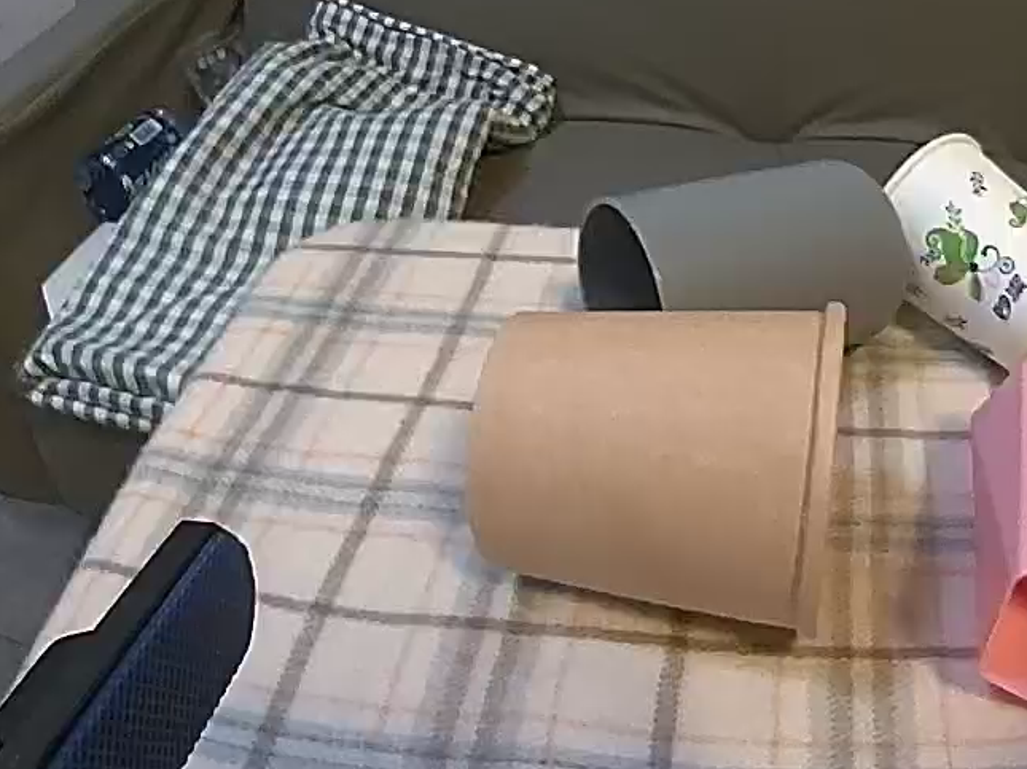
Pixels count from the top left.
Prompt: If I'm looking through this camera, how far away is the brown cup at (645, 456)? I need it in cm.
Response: That's 22.0 centimeters.

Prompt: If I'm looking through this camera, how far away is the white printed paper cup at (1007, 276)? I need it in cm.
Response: That's 32.8 centimeters.

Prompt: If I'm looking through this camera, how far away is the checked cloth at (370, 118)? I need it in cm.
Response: That's 82.4 centimeters.

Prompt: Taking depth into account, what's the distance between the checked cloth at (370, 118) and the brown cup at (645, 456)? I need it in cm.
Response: 67.1 centimeters

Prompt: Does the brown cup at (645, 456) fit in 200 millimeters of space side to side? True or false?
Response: true

